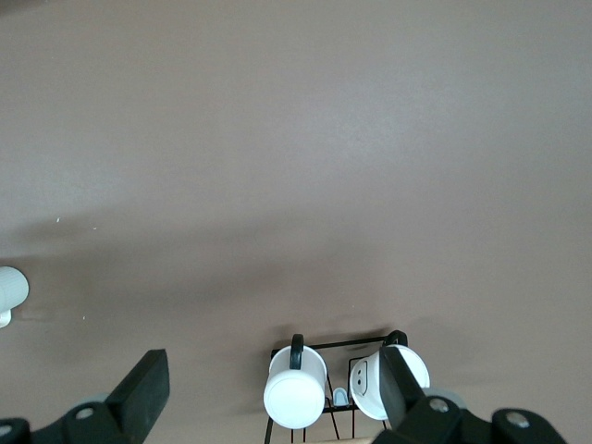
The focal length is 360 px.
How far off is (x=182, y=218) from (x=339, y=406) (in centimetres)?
40.6

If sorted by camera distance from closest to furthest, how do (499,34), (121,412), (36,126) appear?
(121,412)
(499,34)
(36,126)

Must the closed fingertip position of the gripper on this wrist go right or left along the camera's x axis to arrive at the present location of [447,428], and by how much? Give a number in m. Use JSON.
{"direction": "right", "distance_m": 0.050}

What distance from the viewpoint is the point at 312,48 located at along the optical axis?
0.564 meters

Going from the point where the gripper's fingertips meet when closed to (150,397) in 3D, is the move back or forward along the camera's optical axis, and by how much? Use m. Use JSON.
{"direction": "back", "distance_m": 0.033}

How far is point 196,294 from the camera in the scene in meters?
0.641

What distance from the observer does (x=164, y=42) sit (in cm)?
57.2

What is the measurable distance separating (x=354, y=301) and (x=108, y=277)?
0.444m

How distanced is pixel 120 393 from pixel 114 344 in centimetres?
64.3

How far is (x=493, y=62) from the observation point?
0.554m

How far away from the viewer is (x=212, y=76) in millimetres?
578

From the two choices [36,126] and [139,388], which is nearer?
[139,388]

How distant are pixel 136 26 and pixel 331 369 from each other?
0.672 metres

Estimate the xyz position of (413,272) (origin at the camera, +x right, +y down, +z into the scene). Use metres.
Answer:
(0.199, 0.084, 0.614)

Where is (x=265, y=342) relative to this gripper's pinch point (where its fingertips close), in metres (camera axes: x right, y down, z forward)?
(-0.048, 0.157, 0.486)

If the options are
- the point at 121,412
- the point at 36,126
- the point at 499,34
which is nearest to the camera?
the point at 121,412

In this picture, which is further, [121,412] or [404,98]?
[404,98]

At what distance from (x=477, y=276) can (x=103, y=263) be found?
659 mm

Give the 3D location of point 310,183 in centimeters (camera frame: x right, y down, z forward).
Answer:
(2.0, -6.6, 59.9)

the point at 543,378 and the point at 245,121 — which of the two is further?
the point at 543,378

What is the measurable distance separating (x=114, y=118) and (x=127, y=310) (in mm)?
340

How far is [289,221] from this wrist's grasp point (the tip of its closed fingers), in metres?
0.452

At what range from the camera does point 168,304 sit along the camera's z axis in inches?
25.45

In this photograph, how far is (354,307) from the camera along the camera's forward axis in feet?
2.068

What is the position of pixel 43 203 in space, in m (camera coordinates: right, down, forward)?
(-0.450, -0.034, 0.627)

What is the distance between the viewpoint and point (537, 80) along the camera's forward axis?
0.555m

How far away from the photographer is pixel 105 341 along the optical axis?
66.5cm
